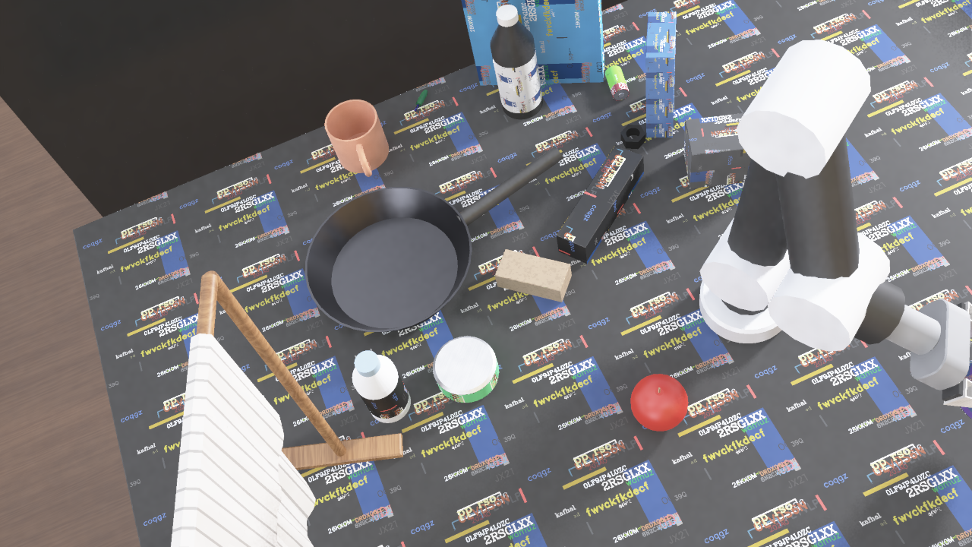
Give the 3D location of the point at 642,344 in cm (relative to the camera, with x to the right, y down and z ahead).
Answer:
(20.7, 9.4, 131.4)

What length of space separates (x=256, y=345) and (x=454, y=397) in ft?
1.168

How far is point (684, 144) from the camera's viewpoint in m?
1.437

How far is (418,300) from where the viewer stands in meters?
1.395

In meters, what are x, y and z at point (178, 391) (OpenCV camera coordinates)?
(-0.430, 0.165, 1.381)

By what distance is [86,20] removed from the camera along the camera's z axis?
1.479 metres

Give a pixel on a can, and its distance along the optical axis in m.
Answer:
(465, 369), 1.294 m

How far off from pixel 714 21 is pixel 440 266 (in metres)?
0.607

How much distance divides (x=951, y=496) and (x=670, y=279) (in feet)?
1.427

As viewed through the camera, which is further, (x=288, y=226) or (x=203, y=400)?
(x=288, y=226)

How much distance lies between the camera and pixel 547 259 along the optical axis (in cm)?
136.5

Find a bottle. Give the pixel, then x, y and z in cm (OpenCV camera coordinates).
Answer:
(380, 387), at (-13.1, 14.1, 123.0)

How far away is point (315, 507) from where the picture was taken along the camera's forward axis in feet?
4.146

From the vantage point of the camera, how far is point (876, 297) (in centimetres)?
102.5

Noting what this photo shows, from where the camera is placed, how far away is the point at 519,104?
151.0cm

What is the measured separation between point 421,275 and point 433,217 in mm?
93

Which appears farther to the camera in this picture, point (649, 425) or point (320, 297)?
point (320, 297)

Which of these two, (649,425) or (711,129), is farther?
(711,129)

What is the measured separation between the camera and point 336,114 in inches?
59.54
